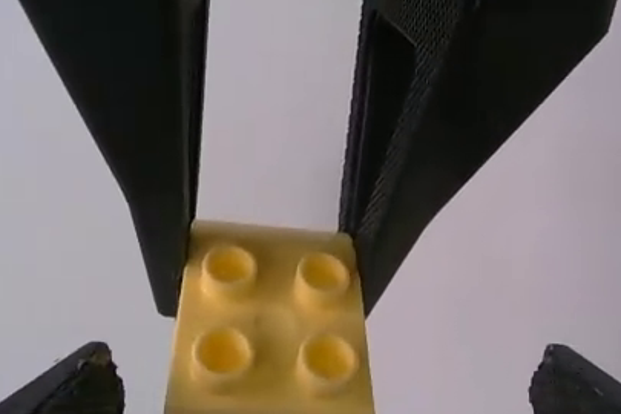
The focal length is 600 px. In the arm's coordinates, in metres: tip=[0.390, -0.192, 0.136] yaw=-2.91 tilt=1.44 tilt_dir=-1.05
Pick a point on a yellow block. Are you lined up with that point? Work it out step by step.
Yellow block: pixel (269, 344)
Going straight down, the gripper lands at: (322, 376)
Gap right in the image ≈ 0.003 m
Gap up in the image ≈ 0.002 m
Image right, in the arm's axes = (cos(yaw), sin(yaw)) = (cos(-2.91), sin(-2.91)) = (-0.973, -0.230)
Image up, in the arm's axes = (-sin(yaw), cos(yaw)) = (0.230, -0.973)
Move = gap right × image right + gap up × image up = 0.003 × (-0.973, -0.230) + 0.002 × (0.230, -0.973) = (-0.002, -0.003) m
New position = tip + move = (0.390, -0.192) + (-0.002, -0.003) = (0.388, -0.195) m
Length of the move = √((-0.002)² + (-0.003)²) = 0.004 m
Lined up (within 0.02 m)? 0.004 < 0.02, so yes
